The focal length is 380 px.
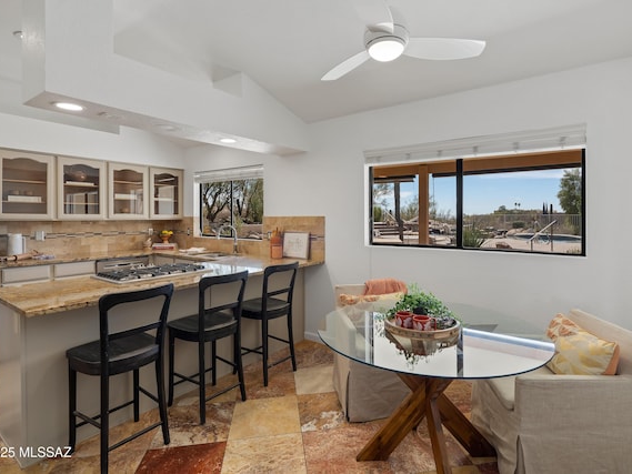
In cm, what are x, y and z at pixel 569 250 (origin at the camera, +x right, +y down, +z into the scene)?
(188, 10, 274)

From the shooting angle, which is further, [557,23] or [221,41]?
[221,41]

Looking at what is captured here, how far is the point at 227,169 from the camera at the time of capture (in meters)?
4.80

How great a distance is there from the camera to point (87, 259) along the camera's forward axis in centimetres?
435

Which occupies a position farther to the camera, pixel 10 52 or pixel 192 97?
pixel 10 52

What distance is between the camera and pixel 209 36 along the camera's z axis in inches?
108

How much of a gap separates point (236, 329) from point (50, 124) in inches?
129

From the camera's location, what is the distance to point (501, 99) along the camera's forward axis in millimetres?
2760

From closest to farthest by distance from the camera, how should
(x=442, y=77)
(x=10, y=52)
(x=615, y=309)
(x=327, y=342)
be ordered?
(x=327, y=342), (x=615, y=309), (x=442, y=77), (x=10, y=52)

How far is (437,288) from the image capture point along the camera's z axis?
3155 mm

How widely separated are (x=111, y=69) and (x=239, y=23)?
88cm

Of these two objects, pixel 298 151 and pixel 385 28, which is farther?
pixel 298 151

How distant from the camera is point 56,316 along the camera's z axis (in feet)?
7.01

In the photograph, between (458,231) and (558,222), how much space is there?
0.74 meters

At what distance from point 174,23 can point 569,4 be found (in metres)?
2.46

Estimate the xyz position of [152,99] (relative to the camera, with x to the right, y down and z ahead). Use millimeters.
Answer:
(-1060, -897, 2509)

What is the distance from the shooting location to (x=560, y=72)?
8.26 feet

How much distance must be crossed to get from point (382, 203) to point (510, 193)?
1.13 m

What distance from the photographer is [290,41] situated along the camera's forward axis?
2.73 metres

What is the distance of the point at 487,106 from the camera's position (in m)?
2.83

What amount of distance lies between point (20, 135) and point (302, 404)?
3.83 meters

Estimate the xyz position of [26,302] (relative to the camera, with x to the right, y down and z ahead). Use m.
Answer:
(-1.53, 0.35, 2.06)

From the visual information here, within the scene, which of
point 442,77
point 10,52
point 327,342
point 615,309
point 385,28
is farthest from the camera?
point 10,52
